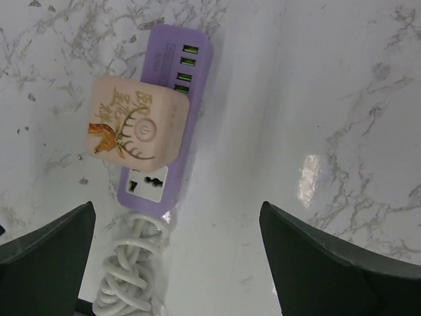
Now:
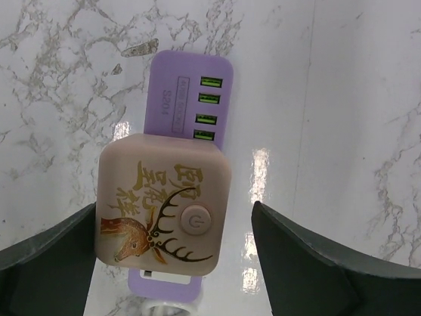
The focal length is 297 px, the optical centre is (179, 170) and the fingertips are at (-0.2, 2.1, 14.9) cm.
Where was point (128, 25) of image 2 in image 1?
[144, 6]
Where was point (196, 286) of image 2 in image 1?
[165, 205]
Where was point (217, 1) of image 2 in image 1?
out of view
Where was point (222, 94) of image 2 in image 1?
[197, 59]
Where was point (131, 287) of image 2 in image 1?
[121, 202]
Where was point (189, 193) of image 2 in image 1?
[143, 111]
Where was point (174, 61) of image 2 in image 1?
[166, 32]
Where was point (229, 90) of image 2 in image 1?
[202, 56]
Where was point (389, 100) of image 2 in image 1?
[344, 79]
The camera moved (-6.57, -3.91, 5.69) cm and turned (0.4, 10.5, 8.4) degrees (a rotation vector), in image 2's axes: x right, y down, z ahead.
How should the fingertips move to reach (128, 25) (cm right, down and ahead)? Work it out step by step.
Match in image 1: (144, 6)
Lens distortion: small
Without the rotation = (144, 6) rotated by (-0.4, -10.5, -8.4) degrees = (62, 12)
Disparity in x = 62 − 128 = -66 px
Pixels from centre = 62 − 179 = -117 px
Depth = (focal length × move right − pixels from centre × move ahead) ÷ disparity = (297 × (-6.57) − (-117) × 5.69) ÷ (-66) = (-1951.29 − (-665.73)) ÷ (-66) = -1285.56 ÷ (-66) = 19.5 cm
Right of the camera = (x − centre x) × depth ÷ focal length = (128 − 179) × 19.5 ÷ 297 = -3.3 cm
Down from the camera = (y − centre y) × depth ÷ focal length = (25 − 170) × 19.5 ÷ 297 = -9.5 cm
Offset = (right, down, depth) − fingertips = (-3.3, -9.5, 19.5) − (-0.2, 2.1, 14.9) = (-3.1, -11.6, 4.6) cm
Is that point where the fingertips would close? no
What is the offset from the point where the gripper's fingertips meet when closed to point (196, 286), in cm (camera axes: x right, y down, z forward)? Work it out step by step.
Match in image 1: (165, 205)
Lens distortion: small
Without the rotation = (165, 205) rotated by (-0.4, -10.5, -8.4) degrees = (115, 214)
Disparity in x = 115 − 196 = -81 px
Pixels from centre = 115 − 179 = -64 px
Depth = (focal length × move right − pixels from centre × move ahead) ÷ disparity = (297 × (-6.57) − (-64) × 5.69) ÷ (-81) = (-1951.29 − (-364.16)) ÷ (-81) = -1587.13 ÷ (-81) = 19.6 cm
Right of the camera = (x − centre x) × depth ÷ focal length = (196 − 179) × 19.6 ÷ 297 = 1.1 cm
Down from the camera = (y − centre y) × depth ÷ focal length = (286 − 170) × 19.6 ÷ 297 = 7.7 cm
Offset = (right, down, depth) − fingertips = (1.1, 7.7, 19.6) − (-0.2, 2.1, 14.9) = (1.3, 5.6, 4.7) cm
Is that point where the fingertips would close? no
